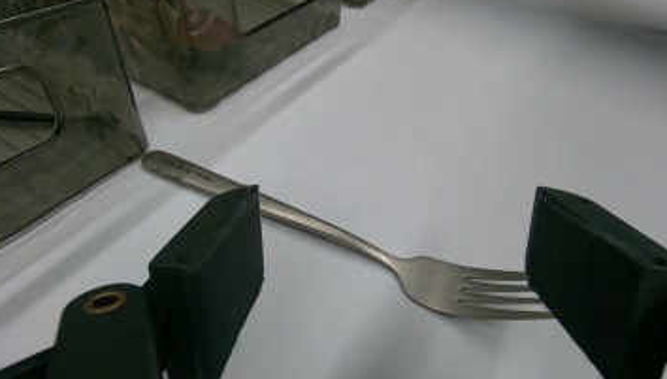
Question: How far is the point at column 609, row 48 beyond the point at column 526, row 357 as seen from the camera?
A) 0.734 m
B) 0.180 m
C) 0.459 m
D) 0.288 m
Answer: B

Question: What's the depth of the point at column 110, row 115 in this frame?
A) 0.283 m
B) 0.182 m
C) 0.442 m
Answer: B

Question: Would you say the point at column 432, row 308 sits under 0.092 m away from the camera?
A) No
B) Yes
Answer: A

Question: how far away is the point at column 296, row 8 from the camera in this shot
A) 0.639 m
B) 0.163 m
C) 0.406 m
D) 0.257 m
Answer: D

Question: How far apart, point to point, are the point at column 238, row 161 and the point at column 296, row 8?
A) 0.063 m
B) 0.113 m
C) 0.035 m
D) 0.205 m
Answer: B

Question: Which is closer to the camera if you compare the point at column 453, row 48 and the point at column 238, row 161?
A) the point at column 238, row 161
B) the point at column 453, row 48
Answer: A

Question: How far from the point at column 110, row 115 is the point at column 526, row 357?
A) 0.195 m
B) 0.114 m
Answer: A

